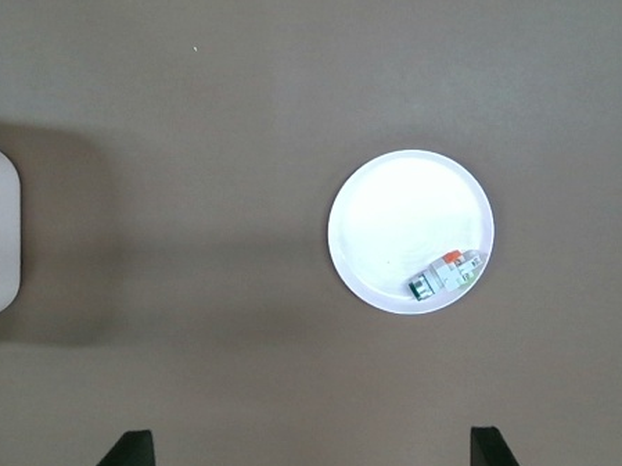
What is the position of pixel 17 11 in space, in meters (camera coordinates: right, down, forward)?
(-0.320, -0.242, 0.610)

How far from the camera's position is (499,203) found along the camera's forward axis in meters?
0.60

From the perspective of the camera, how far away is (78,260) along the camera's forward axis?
0.64m

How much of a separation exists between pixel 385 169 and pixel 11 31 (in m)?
0.44

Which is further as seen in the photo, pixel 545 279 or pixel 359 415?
pixel 359 415

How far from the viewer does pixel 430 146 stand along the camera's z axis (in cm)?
59.6

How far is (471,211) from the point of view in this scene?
0.60 meters

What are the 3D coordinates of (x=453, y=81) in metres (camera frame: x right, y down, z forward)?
(0.158, -0.167, 0.584)

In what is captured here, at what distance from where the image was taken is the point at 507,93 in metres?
0.58

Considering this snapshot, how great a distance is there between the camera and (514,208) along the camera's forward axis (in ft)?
1.96

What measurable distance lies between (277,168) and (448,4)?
0.26 metres

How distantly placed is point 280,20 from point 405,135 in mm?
185

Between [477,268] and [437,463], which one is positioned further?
[437,463]

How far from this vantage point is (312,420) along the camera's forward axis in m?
0.65

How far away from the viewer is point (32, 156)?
63.1 centimetres

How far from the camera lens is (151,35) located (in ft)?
1.98

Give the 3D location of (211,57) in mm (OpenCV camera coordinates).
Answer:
(-109, -193, 601)

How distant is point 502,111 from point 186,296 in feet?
1.37

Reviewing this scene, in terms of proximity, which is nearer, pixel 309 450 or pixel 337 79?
pixel 337 79

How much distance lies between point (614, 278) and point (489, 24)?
1.059ft

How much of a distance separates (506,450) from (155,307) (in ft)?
1.86
